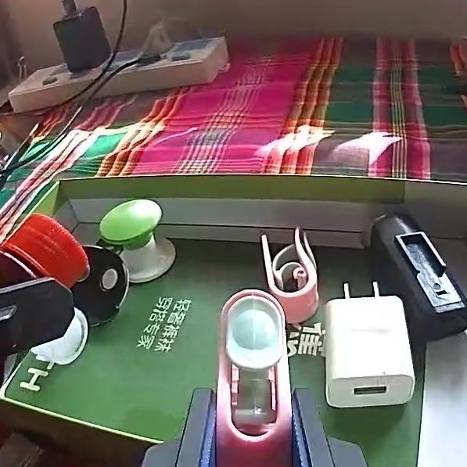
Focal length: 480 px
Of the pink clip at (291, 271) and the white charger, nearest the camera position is the white charger.
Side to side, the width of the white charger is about 3.2 cm.
